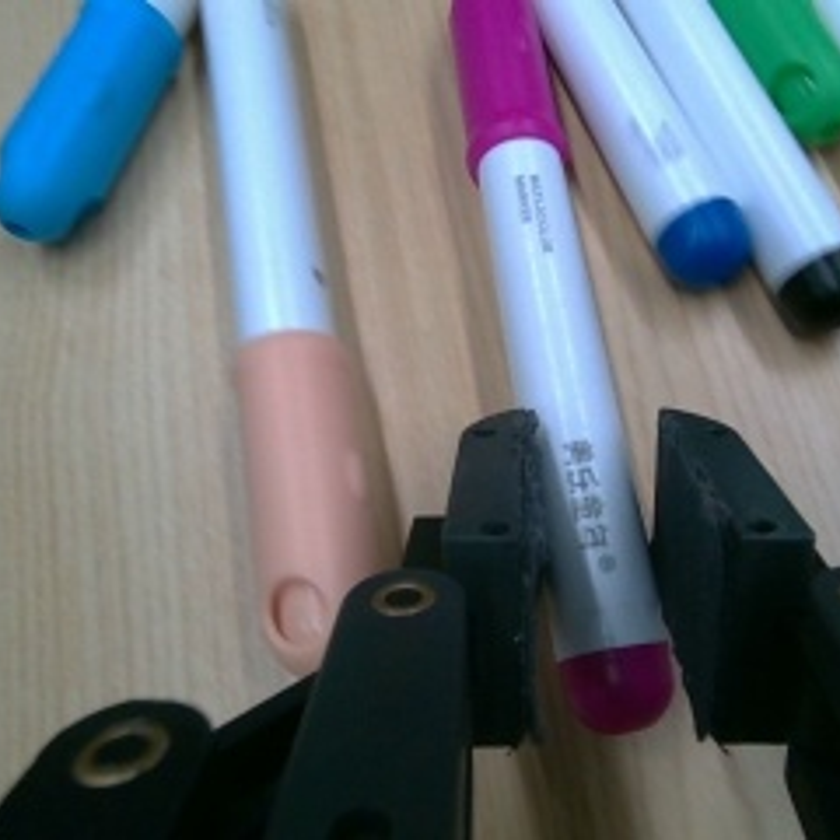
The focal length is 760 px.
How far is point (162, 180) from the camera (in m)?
0.138
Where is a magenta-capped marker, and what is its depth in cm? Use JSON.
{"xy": [509, 106], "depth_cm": 12.9}
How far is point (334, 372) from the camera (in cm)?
11.5
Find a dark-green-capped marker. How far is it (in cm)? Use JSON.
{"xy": [813, 82], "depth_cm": 13.1}
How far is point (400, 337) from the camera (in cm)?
12.6
